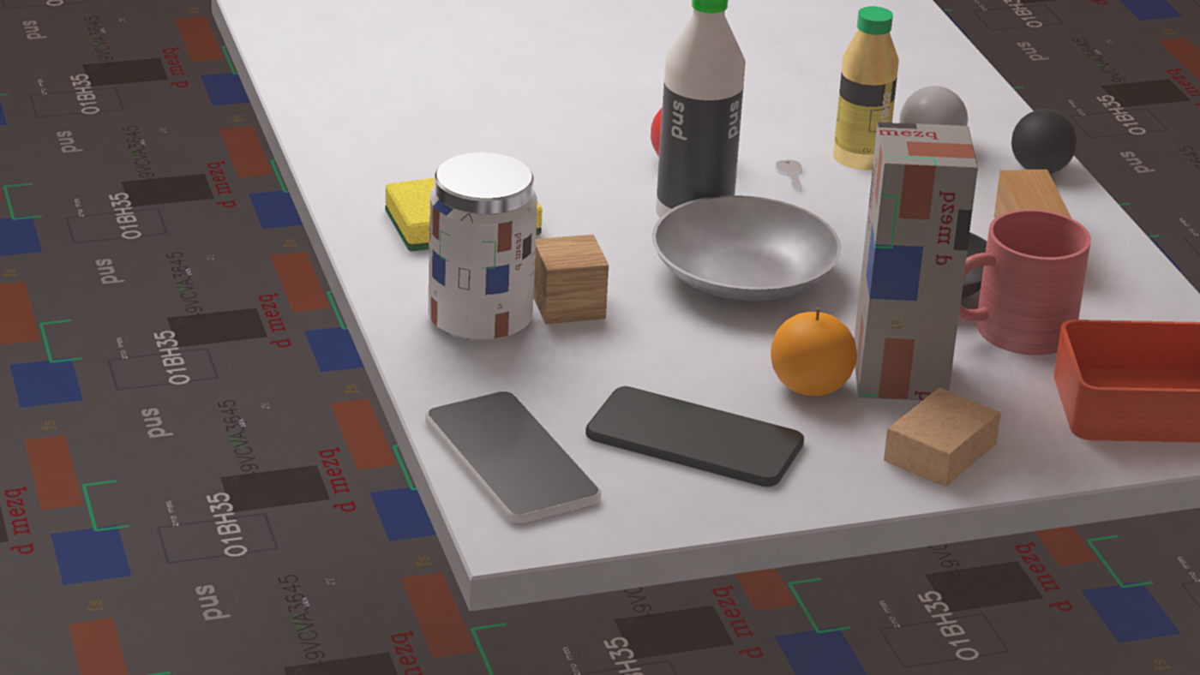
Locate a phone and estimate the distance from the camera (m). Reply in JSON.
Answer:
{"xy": [695, 436], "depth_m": 2.160}

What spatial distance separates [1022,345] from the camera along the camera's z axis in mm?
2293

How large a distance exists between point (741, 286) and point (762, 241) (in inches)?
4.85

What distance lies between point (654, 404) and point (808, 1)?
0.763 metres

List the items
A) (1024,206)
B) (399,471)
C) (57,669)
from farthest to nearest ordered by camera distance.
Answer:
1. (399,471)
2. (57,669)
3. (1024,206)

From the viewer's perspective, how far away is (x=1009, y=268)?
226.7 cm

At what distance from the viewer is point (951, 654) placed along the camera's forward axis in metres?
3.278

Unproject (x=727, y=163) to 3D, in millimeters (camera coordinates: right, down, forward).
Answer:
(105, -144, 2419)

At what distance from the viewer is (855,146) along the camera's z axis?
2.537 m

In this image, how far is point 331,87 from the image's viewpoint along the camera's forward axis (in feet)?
8.640

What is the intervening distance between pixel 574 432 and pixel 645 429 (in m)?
0.053

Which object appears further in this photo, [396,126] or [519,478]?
[396,126]

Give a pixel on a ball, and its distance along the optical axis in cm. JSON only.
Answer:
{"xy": [1044, 140], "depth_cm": 251.8}

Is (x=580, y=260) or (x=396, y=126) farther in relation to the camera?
(x=396, y=126)

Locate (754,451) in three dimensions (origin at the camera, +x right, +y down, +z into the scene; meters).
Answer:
(0.113, 0.084, 2.146)

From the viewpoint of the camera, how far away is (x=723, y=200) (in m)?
2.424

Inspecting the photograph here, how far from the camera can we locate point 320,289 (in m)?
3.893

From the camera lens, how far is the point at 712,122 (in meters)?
2.390

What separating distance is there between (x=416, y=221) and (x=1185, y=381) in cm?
62.5
